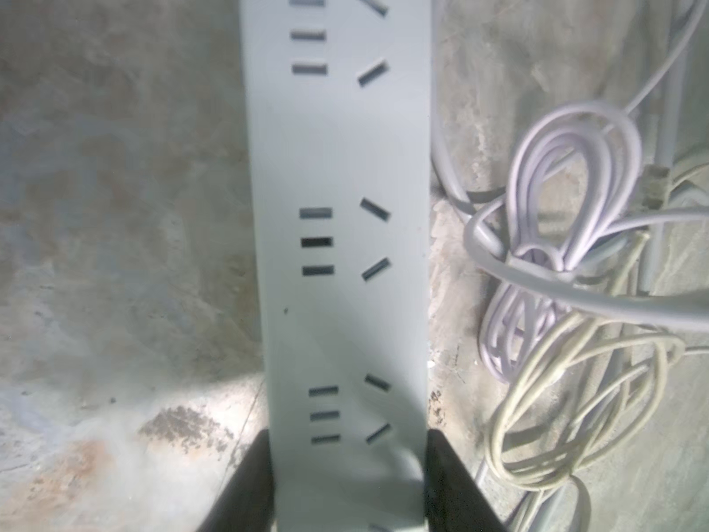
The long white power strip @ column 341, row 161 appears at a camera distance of 2.7in.
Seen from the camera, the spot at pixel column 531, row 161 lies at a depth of 5.5in.
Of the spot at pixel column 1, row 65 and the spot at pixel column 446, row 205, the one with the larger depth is the spot at pixel column 446, row 205.
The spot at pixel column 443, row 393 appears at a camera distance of 6.2in.
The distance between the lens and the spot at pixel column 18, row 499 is 3.7in.
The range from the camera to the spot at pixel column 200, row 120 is 3.9in.
